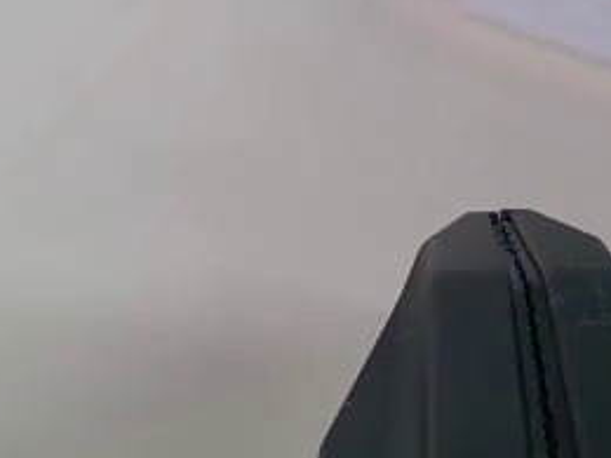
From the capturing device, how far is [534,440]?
0.06m

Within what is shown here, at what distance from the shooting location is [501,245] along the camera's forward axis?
8.1cm

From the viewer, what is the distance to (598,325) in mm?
70

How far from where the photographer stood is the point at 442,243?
0.08 m

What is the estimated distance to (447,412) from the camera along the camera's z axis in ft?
0.21

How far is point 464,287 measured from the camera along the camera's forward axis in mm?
74

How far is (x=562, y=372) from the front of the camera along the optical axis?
6.7 cm

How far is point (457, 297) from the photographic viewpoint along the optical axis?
0.07 m
